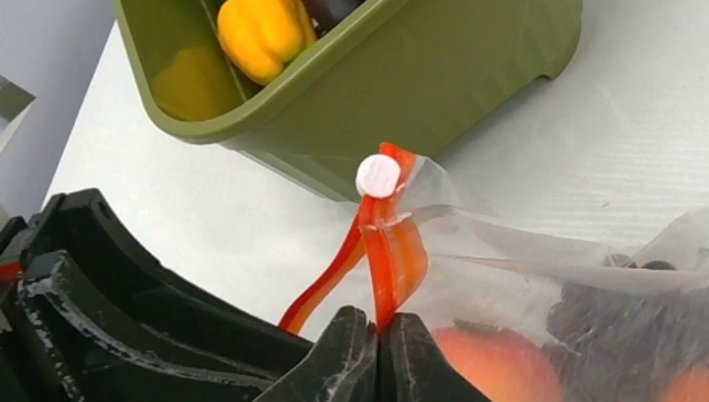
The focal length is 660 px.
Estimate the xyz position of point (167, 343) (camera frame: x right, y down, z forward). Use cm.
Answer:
(-6.3, 4.8, 22.2)

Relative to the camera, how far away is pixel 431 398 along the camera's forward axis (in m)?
0.092

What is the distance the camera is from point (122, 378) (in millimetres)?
214

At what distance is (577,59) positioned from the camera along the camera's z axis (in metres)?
0.446

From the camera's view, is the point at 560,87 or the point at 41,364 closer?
the point at 41,364

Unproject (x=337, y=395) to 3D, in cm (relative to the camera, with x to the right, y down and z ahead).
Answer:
(-0.2, 2.8, 9.4)

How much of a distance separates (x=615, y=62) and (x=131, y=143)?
1.607ft

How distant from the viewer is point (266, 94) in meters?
0.343

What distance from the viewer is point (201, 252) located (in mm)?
581

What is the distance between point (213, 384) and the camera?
8.81 inches

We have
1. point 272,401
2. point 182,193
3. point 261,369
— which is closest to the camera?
point 272,401

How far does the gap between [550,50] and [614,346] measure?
19.7 centimetres

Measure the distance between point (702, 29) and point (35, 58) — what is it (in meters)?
0.703

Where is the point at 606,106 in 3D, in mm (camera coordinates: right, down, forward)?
(164, -61, 421)

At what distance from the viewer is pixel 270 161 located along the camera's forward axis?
40.7 cm

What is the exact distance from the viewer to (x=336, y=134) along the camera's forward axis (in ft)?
1.282

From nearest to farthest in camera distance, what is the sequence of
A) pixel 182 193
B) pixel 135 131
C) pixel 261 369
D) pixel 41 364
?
1. pixel 41 364
2. pixel 261 369
3. pixel 182 193
4. pixel 135 131

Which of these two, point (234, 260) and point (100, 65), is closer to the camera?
point (234, 260)

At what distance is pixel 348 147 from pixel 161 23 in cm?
20.4

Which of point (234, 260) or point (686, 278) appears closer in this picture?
point (686, 278)

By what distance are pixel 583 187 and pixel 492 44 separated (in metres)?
0.107

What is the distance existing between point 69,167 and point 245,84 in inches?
12.03

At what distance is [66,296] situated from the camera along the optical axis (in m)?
0.199
